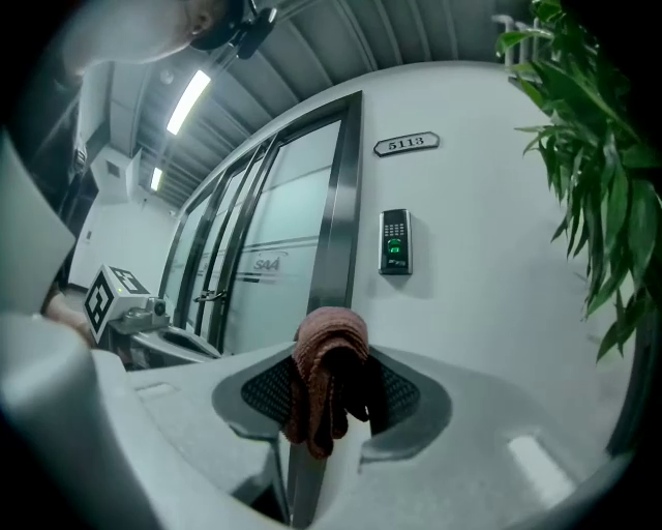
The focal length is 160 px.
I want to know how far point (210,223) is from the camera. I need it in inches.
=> about 55.5 in
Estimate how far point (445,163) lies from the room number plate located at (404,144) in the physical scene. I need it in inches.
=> about 7.5 in
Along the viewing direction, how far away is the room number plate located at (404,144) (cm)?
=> about 50.4 cm
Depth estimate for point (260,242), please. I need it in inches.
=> about 32.5 in
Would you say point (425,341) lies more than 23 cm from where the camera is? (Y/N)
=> Y
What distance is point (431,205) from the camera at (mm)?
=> about 400 mm
